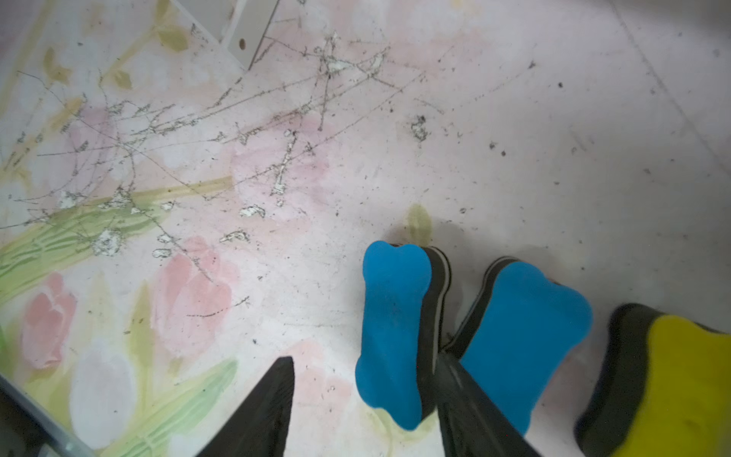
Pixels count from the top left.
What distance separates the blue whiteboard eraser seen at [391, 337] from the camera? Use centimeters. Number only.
11.3
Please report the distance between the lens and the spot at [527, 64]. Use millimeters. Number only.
132
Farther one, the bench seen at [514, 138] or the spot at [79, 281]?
spot at [79, 281]
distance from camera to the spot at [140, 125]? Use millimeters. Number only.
183
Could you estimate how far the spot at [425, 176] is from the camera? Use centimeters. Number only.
14.0
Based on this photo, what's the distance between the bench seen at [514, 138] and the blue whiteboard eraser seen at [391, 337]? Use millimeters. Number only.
111
